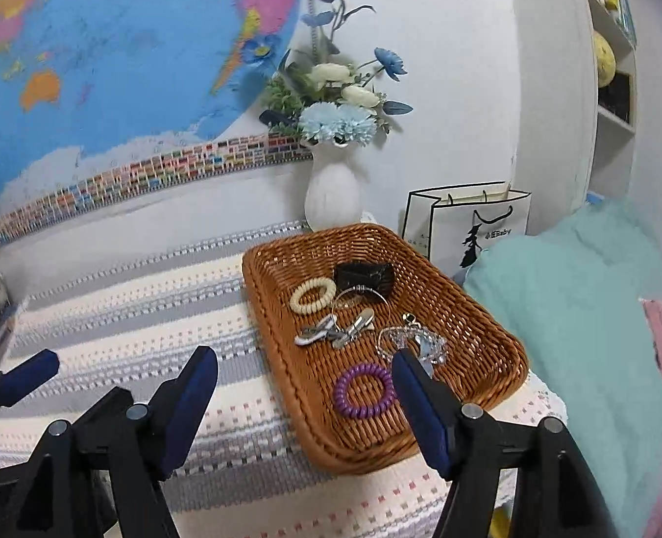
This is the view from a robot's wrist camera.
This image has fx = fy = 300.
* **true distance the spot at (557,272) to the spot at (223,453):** 49.9 centimetres.
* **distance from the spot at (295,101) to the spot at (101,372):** 45.8 centimetres.
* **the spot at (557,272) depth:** 37.5 centimetres.
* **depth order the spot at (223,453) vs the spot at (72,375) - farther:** The spot at (72,375).
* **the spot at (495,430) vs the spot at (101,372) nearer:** The spot at (495,430).
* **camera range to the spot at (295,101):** 40.2 centimetres.
